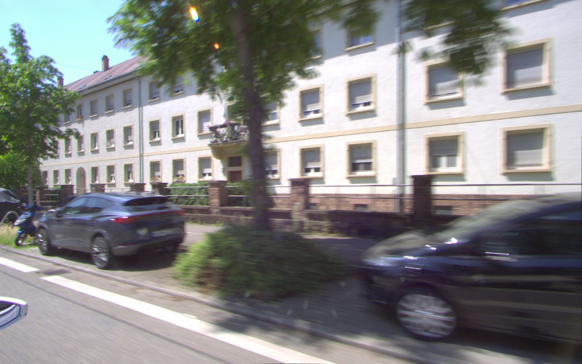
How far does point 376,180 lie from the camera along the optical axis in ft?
46.0

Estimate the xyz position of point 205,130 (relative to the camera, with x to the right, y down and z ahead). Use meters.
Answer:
(-5.87, -3.73, 20.24)

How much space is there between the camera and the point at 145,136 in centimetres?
2354

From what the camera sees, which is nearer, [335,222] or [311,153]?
[335,222]

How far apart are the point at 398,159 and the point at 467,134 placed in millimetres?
2819

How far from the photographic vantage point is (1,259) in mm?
7130

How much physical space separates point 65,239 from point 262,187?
5010 mm

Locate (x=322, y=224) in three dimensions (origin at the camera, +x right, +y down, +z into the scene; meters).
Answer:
(0.91, 1.04, 8.80)

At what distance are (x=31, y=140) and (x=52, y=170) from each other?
2824 cm

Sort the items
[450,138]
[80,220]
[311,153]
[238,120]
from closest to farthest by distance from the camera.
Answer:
[80,220], [238,120], [450,138], [311,153]

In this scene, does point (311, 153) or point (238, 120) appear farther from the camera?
point (311, 153)

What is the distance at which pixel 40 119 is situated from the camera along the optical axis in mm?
9863

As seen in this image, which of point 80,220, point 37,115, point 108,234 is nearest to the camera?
point 108,234

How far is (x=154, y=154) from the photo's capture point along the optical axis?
75.2 feet

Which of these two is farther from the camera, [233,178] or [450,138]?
[233,178]

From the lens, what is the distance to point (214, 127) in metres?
18.2

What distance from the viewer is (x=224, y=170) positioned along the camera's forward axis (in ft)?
62.6

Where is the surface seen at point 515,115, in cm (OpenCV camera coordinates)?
(848, -261, 1126)

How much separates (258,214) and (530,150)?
11402 millimetres

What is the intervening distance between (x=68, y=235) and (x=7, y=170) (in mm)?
34698

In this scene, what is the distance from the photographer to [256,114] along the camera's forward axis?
5230 mm

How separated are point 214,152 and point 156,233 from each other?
12.7 meters

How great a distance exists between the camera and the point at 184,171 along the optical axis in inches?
830
